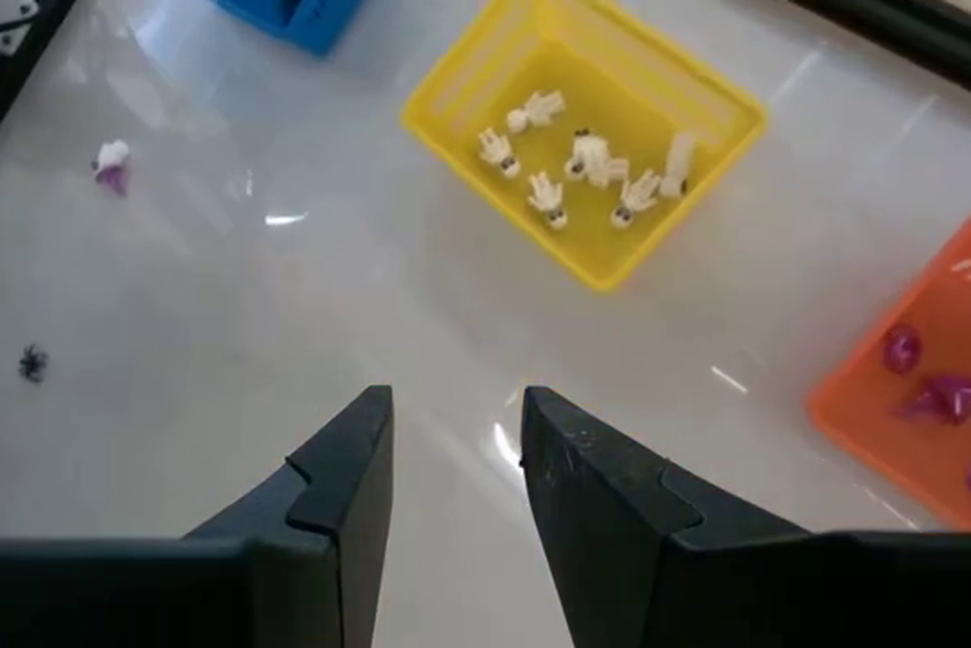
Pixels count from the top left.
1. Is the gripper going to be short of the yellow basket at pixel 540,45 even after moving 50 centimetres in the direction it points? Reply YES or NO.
NO.
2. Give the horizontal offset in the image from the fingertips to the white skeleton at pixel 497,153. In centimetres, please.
3.7 centimetres to the right, approximately.
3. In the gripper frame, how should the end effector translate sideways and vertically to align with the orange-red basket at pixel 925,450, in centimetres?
The gripper should go 23.1 centimetres to the right and 9.9 centimetres down.
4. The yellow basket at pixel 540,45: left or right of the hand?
Right.
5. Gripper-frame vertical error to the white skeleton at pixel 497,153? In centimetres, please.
The gripper's vertical error to the white skeleton at pixel 497,153, expressed in its own frame, is 2.6 centimetres up.
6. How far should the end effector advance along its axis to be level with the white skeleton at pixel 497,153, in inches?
10.4 inches in the pointing direction.
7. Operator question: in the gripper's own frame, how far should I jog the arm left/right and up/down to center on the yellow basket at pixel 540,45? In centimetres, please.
The in-plane displacement from the gripper axis to the yellow basket at pixel 540,45 amounts to 6.3 centimetres to the right and 8.6 centimetres up.
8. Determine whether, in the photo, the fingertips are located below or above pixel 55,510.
In the photo, the fingertips are above pixel 55,510.
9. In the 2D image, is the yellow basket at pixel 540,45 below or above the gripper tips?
In the 2D image, the yellow basket at pixel 540,45 is above the gripper tips.
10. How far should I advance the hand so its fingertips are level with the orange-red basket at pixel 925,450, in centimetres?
The orange-red basket at pixel 925,450: 14.1 centimetres.
